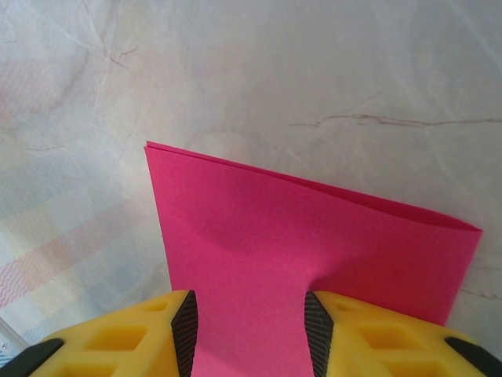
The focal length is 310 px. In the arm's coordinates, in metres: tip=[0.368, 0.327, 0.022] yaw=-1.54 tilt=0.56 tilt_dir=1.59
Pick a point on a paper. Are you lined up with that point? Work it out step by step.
Paper: pixel (255, 237)
Going straight down, the gripper lands at: (267, 286)
Offset right in the image ≈ -0.003 m
Offset up in the image ≈ 0.018 m
Image right, in the arm's axes = (cos(yaw), sin(yaw)) = (cos(-1.54), sin(-1.54)) = (0.031, -1.000)
Image up, in the arm's axes = (-sin(yaw), cos(yaw)) = (1.000, 0.031)
Move = offset right × image right + offset up × image up = -0.003 × (0.031, -1.000) + 0.018 × (1.000, 0.031) = (0.018, 0.004) m
Goal = tip + move = (0.368, 0.327) + (0.018, 0.004) = (0.386, 0.331) m
Distance to move = √(0.018² + 0.004²) = 0.018 m
Lined up (within 0.02 m)? 0.018 < 0.02, so yes
